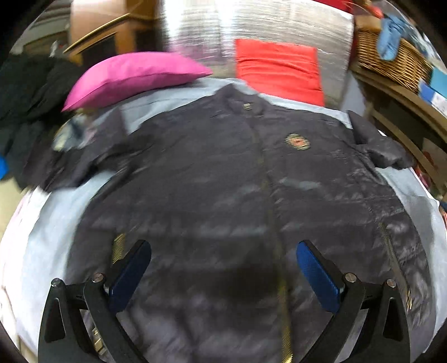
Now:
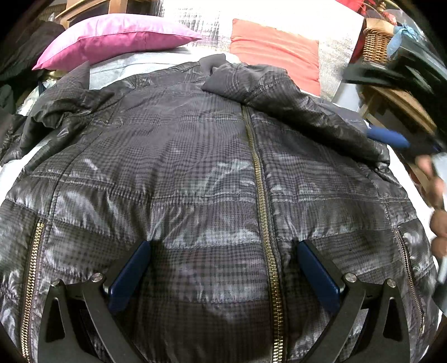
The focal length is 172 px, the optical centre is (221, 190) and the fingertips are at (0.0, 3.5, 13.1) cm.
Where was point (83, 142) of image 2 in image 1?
[139, 178]
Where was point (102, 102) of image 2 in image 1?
[144, 143]
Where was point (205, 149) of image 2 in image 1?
[229, 178]
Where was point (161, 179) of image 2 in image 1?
[200, 203]
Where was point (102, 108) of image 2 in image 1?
[145, 149]
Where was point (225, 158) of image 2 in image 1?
[243, 183]
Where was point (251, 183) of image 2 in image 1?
[261, 198]
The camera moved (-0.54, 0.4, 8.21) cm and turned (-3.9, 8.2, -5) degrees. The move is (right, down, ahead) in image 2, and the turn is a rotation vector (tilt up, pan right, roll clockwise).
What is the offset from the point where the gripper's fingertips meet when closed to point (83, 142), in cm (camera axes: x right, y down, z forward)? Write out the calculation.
Same point in image 1: (139, 178)
Lens distortion: too large to triangulate
Estimated depth: about 13.1 cm
Right of the camera: about -14.5 cm
Down from the camera: about -5.0 cm
From the fingertips = (right, down, depth) - fingertips = (-14.5, -5.0, 13.1) - (0.0, 3.5, 13.1) = (-14.5, -8.5, 0.0) cm
Is that point where the fingertips would close? no
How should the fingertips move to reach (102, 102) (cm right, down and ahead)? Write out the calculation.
Same point in image 1: (144, 143)
Lens distortion: too large to triangulate
Estimated depth: about 17.4 cm
Right of the camera: about -16.8 cm
Down from the camera: about -12.4 cm
From the fingertips = (right, down, depth) - fingertips = (-16.8, -12.4, 17.4) - (0.0, 3.5, 13.1) = (-16.8, -15.9, 4.3) cm
Is that point where the fingertips would close? no
